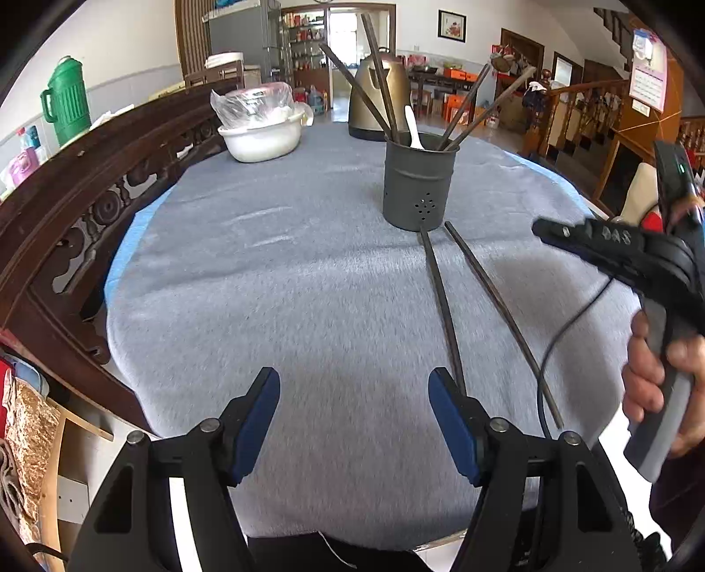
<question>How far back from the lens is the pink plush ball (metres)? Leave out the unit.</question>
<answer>Not in view</answer>
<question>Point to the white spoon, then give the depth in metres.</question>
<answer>413,125, 0.268 m</answer>
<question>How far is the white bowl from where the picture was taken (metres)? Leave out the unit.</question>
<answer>0.416</answer>
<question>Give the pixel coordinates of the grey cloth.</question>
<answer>264,286</answer>
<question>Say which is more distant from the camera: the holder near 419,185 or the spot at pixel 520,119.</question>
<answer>spot at pixel 520,119</answer>
